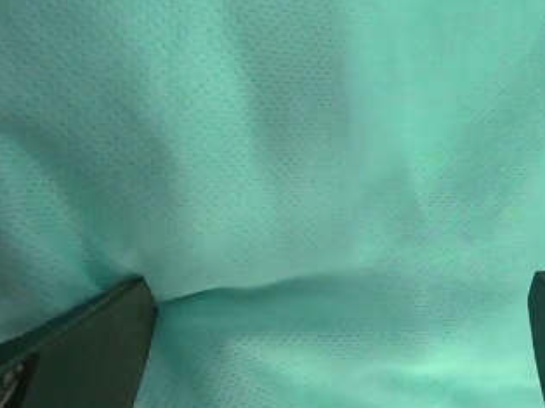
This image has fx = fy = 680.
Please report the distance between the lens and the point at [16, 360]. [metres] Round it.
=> 0.10
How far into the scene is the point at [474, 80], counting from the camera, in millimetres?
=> 175
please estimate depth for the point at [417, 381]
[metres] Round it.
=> 0.18
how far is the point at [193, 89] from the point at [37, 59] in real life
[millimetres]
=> 26
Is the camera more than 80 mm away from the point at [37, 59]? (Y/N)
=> Y
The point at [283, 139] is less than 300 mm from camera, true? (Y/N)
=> Y
